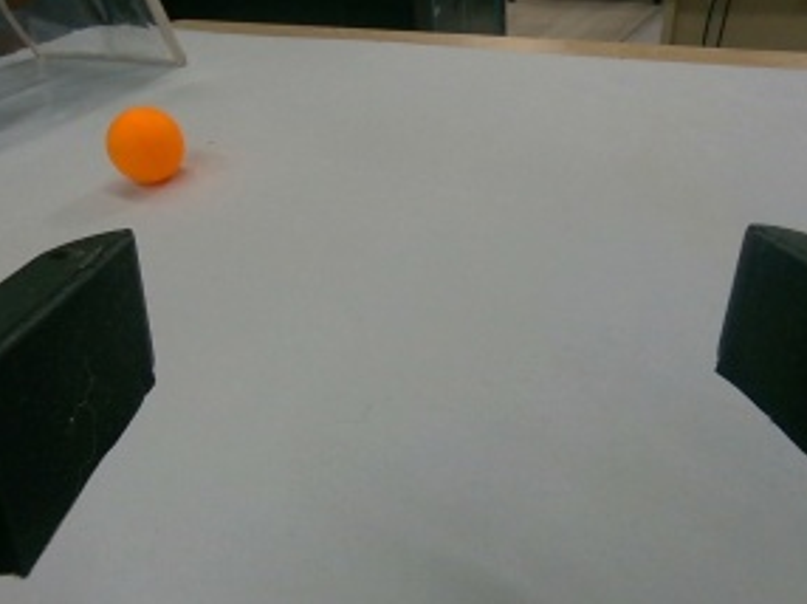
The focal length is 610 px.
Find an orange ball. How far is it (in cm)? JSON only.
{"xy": [145, 139], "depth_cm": 31.7}
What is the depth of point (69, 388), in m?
0.07
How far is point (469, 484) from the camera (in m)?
0.16
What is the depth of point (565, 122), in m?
0.33
